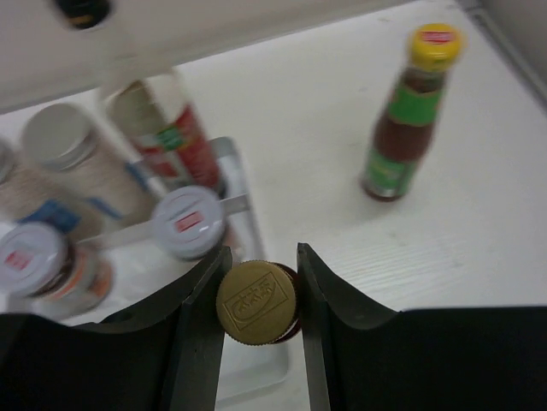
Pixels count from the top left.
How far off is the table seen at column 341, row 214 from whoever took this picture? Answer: The depth is 14.6 inches.
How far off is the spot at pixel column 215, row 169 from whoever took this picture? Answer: The depth is 13.5 inches.
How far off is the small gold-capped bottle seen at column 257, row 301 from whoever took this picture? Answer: The depth is 4.0 inches.
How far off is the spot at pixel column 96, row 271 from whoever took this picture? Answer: The depth is 13.1 inches.
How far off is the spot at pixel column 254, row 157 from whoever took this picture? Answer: The depth is 16.4 inches.
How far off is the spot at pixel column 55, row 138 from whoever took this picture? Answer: The depth is 10.3 inches.
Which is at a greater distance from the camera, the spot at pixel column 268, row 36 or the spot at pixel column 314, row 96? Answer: I think the spot at pixel column 268, row 36.
